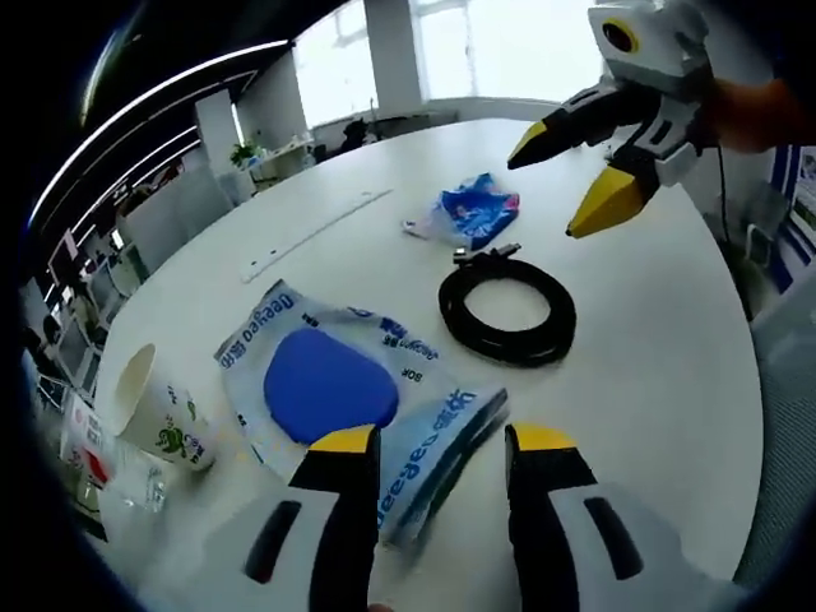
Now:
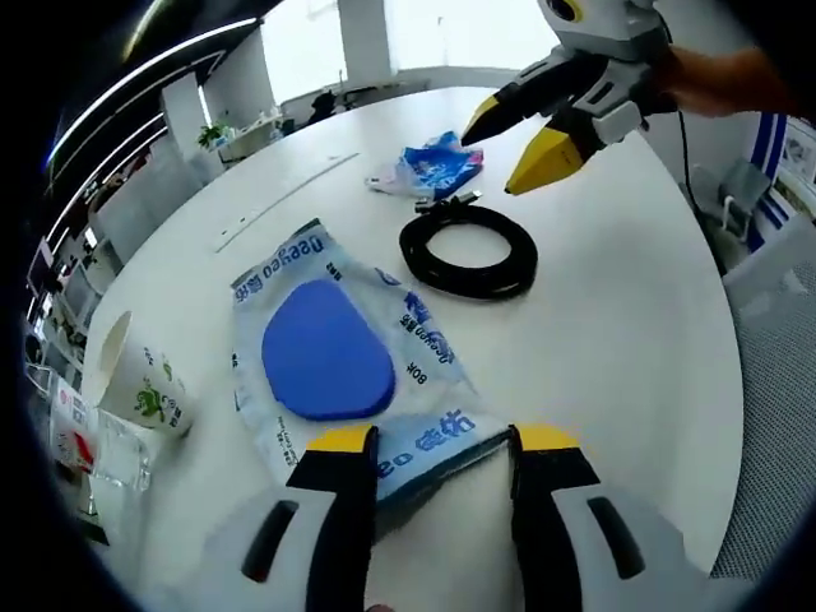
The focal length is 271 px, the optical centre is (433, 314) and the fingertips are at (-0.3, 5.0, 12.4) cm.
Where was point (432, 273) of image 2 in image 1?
[470, 333]
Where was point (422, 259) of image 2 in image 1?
[460, 317]
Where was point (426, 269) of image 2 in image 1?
[464, 329]
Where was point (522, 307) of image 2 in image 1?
[558, 373]
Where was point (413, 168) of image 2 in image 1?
[450, 214]
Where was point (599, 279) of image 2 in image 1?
[634, 339]
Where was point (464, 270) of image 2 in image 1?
[502, 333]
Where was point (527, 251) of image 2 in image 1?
[566, 312]
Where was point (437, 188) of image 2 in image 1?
[475, 236]
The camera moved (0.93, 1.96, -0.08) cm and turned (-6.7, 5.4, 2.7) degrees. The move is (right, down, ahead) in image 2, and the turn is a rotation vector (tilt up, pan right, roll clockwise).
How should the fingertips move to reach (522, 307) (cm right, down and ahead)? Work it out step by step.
In image 1: (558, 373)
Lens distortion: too large to triangulate
Estimated depth ≈ 17.0 cm
Right of the camera ≈ 5.8 cm
Down from the camera ≈ -0.4 cm
Offset = (right, down, depth) − fingertips = (5.8, -0.4, 17.0) − (-0.3, 5.0, 12.4) = (6.1, -5.4, 4.6) cm
Between the fingers? no
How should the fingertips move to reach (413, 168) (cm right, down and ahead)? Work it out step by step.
In image 1: (450, 214)
Lens distortion: too large to triangulate
Estimated depth ≈ 26.8 cm
Right of the camera ≈ -2.2 cm
Down from the camera ≈ -16.1 cm
Offset = (right, down, depth) − fingertips = (-2.2, -16.1, 26.8) − (-0.3, 5.0, 12.4) = (-1.9, -21.1, 14.4) cm
Between the fingers? no
